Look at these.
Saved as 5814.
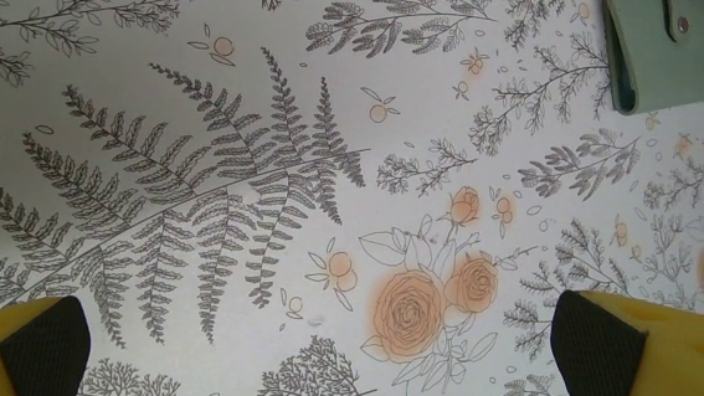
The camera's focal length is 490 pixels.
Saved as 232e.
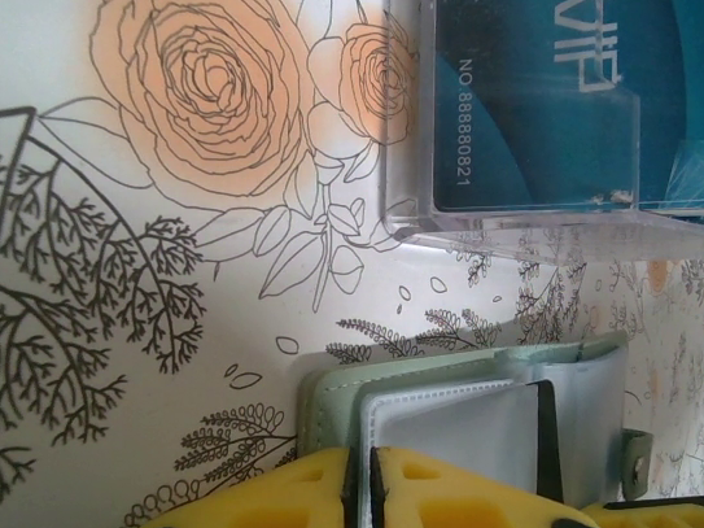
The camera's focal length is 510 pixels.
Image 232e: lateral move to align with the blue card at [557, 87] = 1.5 in to the right.
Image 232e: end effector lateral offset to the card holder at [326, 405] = 0.3 in to the left.
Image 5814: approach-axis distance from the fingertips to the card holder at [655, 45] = 8.7 in.
